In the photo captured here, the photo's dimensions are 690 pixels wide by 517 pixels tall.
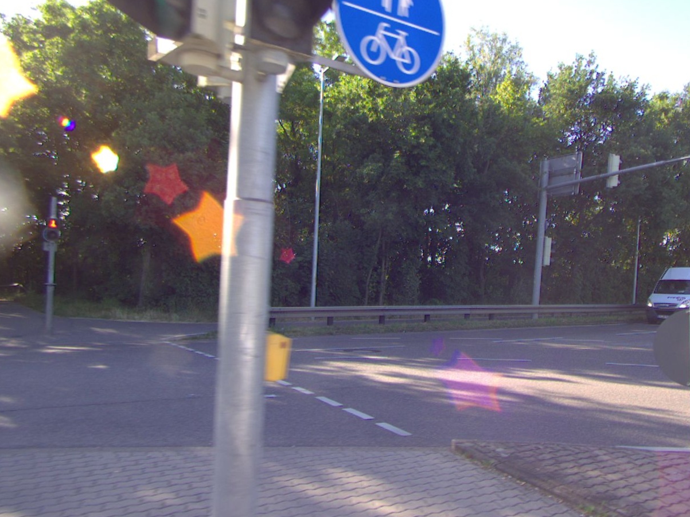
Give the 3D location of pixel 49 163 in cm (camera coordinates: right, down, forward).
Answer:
(-1052, -324, 2071)

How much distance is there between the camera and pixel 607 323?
21513 millimetres

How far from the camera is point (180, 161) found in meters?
17.5

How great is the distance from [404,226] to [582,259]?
1454cm

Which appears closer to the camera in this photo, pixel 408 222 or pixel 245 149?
pixel 245 149

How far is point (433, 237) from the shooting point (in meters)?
25.9

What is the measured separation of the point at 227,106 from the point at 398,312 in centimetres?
2035

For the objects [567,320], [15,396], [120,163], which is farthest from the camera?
[567,320]

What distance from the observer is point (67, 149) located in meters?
21.2

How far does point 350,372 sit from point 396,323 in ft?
31.9

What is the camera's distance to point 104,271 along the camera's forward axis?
69.6ft

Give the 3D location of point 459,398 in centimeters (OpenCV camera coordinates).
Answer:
(145, 171, 703)

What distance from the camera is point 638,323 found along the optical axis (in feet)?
72.2

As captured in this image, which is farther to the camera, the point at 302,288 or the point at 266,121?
the point at 302,288

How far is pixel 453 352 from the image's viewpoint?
11639mm

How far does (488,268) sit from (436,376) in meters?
21.8

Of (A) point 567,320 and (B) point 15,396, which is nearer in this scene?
(B) point 15,396

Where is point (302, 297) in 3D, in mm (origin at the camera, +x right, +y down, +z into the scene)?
(-1597, 1428, 21370)

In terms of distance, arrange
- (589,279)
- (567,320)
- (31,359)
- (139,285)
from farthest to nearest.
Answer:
(589,279)
(567,320)
(139,285)
(31,359)

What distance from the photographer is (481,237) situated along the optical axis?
2458 centimetres

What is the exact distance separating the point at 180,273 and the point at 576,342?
13107 millimetres

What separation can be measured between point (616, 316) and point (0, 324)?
943 inches

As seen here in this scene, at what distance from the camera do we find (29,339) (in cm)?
1307
